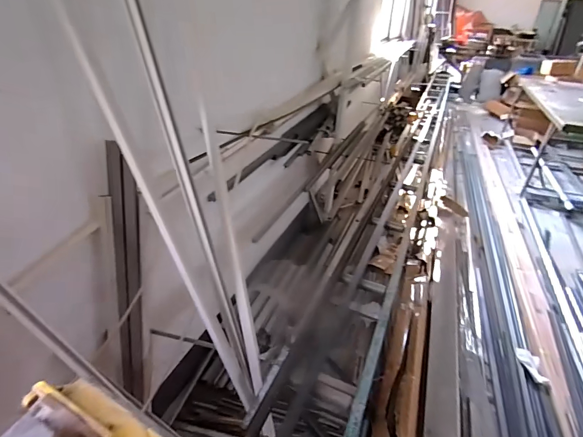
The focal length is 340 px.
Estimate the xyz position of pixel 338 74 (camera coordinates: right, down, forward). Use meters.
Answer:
(0.314, -0.952, 2.270)

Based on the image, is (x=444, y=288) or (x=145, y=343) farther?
(x=444, y=288)

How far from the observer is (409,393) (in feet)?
4.936

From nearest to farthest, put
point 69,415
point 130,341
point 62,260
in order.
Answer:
point 69,415 < point 62,260 < point 130,341

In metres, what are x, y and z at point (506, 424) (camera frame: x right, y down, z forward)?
(0.948, 0.911, 1.514)

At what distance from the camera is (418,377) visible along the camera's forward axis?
1565 millimetres

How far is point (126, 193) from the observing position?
32.74 inches

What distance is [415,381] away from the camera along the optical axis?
1553mm

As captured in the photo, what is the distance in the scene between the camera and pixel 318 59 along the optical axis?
2270 millimetres

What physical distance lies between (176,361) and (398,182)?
4.706 ft

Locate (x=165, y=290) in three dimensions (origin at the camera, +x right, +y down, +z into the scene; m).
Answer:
(-0.375, 0.216, 1.023)

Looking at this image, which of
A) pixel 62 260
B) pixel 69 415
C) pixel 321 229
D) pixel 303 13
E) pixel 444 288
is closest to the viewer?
pixel 69 415

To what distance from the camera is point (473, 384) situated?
1.679 metres

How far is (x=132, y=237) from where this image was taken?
86.7 cm

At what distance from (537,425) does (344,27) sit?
2.265m

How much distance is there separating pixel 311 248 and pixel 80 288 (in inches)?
70.30

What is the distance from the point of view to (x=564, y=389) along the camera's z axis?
168.6 cm

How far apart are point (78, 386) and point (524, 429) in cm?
179.5

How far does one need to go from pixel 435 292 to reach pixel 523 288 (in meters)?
0.663

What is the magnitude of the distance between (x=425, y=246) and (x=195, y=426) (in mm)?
1981

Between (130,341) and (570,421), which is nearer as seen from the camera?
(130,341)

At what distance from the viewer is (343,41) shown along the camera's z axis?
6.903 ft

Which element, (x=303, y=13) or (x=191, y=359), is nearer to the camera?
(x=191, y=359)
